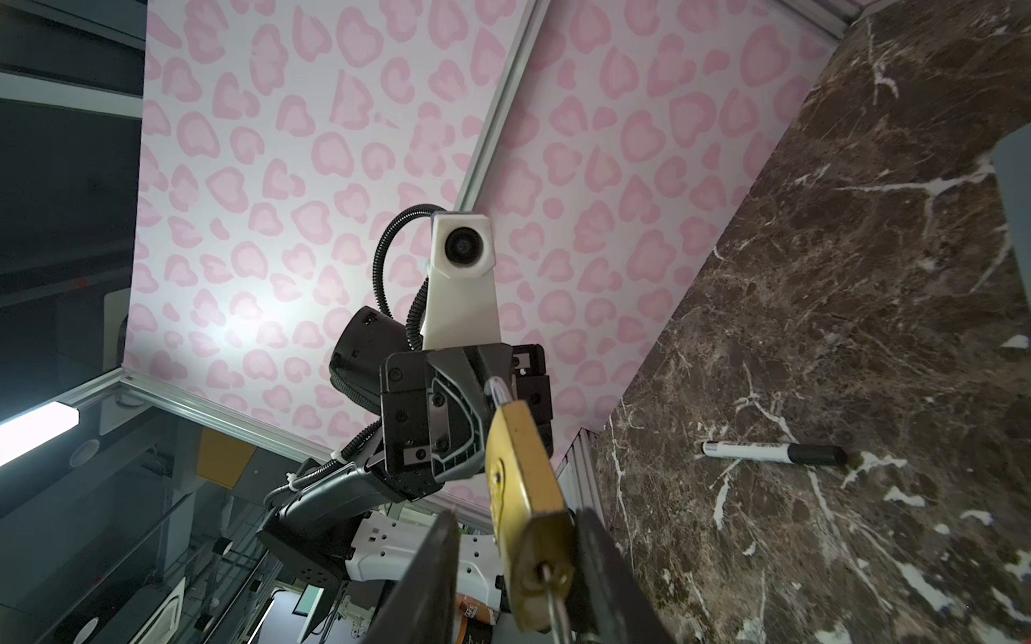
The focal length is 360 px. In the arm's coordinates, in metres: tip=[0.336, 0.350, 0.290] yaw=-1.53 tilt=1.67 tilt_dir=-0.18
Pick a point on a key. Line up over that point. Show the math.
Key: pixel (554, 608)
Spot straight below the gripper: (509, 530)
Gap right in the picture ≈ -0.003 m
Gap up in the picture ≈ -0.014 m
Picture right, in the arm's axes = (cos(yaw), sin(yaw)) = (cos(-1.53), sin(-1.53)) = (0.041, -0.999)
Picture up, in the arm's axes = (-sin(yaw), cos(yaw)) = (0.999, 0.041)
Move = gap right × picture right + gap up × picture up = -0.003 × (0.041, -0.999) + (-0.014) × (0.999, 0.041) = (-0.014, 0.002) m
Target = tip + move = (0.336, 0.350) + (-0.014, 0.002) = (0.322, 0.352) m
Length of the move = √((-0.014)² + 0.002²) = 0.014 m
Lined up before moving (within 0.02 m)? 0.014 < 0.02, so yes
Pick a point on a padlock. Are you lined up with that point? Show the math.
Padlock: pixel (521, 480)
Spot straight below the gripper: (509, 530)
Gap right in the picture ≈ 0.016 m
Gap up in the picture ≈ -0.003 m
Picture right, in the arm's axes = (cos(yaw), sin(yaw)) = (cos(-1.53), sin(-1.53)) = (0.041, -0.999)
Picture up, in the arm's axes = (-sin(yaw), cos(yaw)) = (0.999, 0.041)
Move = gap right × picture right + gap up × picture up = 0.016 × (0.041, -0.999) + (-0.003) × (0.999, 0.041) = (-0.002, -0.016) m
Target = tip + move = (0.336, 0.350) + (-0.002, -0.016) = (0.334, 0.334) m
Length of the move = √((-0.002)² + (-0.016)²) = 0.016 m
Lined up (within 0.02 m)? 0.016 < 0.02, so yes
